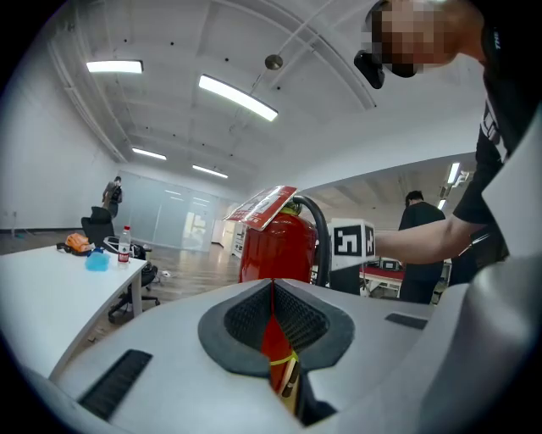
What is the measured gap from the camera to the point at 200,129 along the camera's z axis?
3.127 m

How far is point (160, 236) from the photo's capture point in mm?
3805

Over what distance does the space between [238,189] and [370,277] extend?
560.8cm

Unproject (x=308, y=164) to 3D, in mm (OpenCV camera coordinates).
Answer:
(843, -1191, 2718)

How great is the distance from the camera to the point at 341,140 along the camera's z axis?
2040 millimetres

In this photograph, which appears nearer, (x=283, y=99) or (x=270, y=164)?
(x=283, y=99)

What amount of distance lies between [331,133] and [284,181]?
1628 mm

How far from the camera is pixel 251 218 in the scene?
0.202 m

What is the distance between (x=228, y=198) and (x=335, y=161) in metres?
4.574

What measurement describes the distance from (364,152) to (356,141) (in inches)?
11.90

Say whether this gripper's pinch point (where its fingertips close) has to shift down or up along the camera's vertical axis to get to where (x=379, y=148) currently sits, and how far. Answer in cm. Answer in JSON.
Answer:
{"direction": "up", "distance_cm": 108.0}

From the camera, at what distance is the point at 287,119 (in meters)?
2.576

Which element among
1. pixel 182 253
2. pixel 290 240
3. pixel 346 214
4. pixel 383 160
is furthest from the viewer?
pixel 346 214

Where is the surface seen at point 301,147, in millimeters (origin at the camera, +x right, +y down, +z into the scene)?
(770, -1759, 2961)

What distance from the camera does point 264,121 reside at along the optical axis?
107.89 inches

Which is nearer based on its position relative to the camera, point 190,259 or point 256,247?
point 256,247

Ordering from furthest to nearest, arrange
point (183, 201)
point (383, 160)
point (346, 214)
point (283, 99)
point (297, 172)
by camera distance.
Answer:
point (346, 214), point (183, 201), point (297, 172), point (283, 99), point (383, 160)

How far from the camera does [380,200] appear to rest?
461.1 cm

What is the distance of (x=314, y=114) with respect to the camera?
7.368 feet

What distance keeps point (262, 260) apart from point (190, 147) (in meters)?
5.264

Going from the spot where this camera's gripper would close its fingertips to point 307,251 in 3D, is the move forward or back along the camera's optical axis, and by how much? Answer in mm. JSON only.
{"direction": "forward", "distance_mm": 81}

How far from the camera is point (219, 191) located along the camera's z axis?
17.220ft

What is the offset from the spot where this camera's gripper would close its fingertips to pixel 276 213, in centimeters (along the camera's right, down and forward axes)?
(0.0, -5.9, 8.2)

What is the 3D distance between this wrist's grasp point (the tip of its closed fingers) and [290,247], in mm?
72

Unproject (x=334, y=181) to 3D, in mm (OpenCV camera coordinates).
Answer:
(1124, -625, 2124)

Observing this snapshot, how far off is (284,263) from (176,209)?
546.3 cm

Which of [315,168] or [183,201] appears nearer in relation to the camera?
[315,168]
